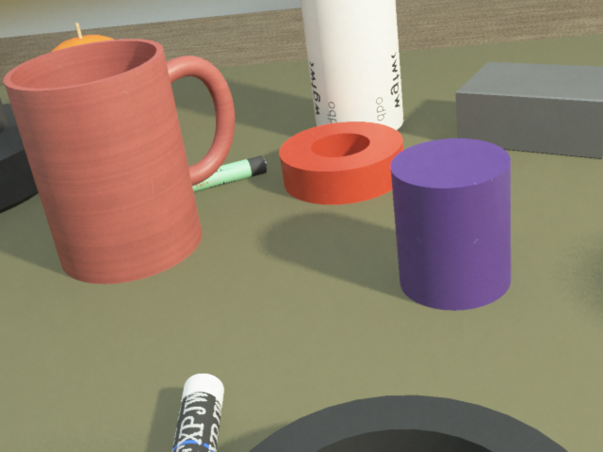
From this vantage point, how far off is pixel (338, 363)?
29.9 centimetres

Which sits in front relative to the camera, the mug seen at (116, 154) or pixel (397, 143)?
the mug seen at (116, 154)

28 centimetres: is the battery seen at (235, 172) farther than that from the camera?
yes

